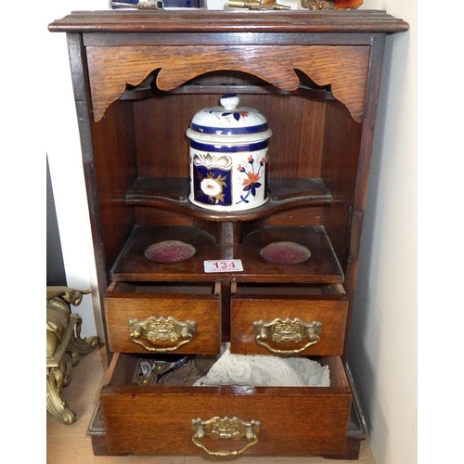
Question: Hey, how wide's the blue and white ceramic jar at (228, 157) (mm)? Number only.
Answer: 89

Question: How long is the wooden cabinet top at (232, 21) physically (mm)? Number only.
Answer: 363

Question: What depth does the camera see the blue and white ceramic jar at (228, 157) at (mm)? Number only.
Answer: 829

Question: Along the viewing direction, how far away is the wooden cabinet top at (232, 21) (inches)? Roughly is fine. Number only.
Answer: 28

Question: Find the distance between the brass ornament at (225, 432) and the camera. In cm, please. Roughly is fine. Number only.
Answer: 79

